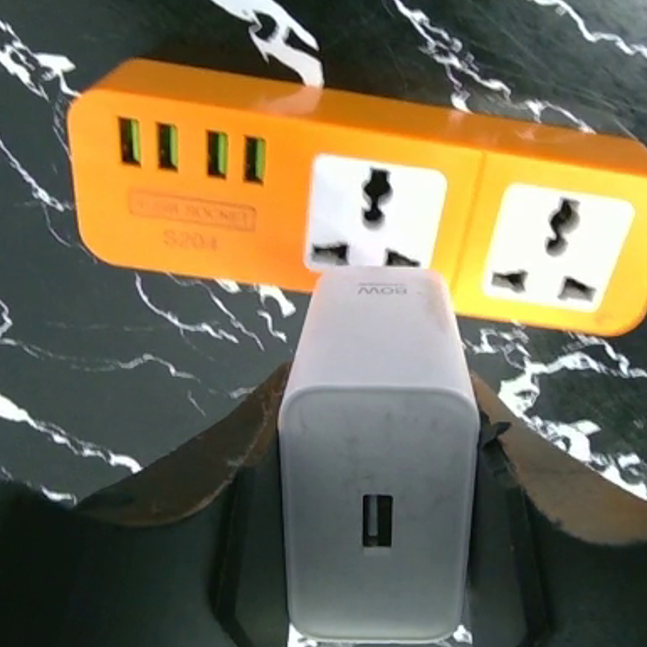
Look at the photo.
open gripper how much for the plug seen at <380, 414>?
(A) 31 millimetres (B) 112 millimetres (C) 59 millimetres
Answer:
A
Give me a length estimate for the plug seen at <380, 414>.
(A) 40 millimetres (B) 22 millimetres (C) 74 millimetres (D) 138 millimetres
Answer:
C
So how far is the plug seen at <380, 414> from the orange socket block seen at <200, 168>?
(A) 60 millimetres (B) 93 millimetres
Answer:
B
